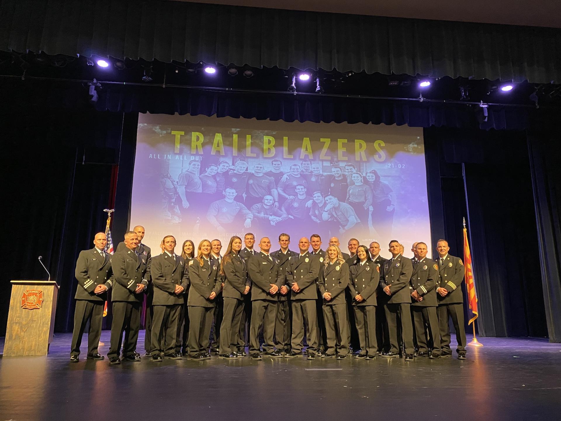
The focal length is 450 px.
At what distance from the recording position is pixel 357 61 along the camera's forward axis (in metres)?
6.07

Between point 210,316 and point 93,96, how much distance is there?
4.17 meters

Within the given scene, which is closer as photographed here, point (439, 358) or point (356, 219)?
point (439, 358)

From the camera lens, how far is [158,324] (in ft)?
15.6

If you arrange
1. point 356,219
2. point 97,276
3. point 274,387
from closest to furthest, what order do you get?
1. point 274,387
2. point 97,276
3. point 356,219

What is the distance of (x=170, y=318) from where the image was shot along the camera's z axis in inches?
193

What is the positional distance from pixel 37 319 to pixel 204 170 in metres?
3.26

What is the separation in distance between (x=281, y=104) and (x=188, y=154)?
1.77 metres

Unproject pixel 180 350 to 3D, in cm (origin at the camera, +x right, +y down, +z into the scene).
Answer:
(-120, 168, 538)

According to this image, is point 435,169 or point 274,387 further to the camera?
point 435,169

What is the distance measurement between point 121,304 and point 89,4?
3.84 metres

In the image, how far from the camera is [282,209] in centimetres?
718

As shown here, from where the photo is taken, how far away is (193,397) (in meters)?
2.92

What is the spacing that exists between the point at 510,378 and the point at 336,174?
14.4 feet

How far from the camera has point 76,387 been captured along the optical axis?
3219 mm

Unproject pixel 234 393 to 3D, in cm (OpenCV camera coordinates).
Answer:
(-32, 125, 304)

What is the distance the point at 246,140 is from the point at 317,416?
5609 mm

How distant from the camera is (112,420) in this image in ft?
7.80

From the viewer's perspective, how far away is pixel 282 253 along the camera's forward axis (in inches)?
221

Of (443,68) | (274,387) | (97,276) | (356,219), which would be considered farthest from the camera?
(356,219)

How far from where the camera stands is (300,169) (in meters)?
7.44

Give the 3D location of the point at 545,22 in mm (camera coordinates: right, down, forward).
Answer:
(3694, -2621, 6203)

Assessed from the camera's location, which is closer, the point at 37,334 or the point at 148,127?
the point at 37,334
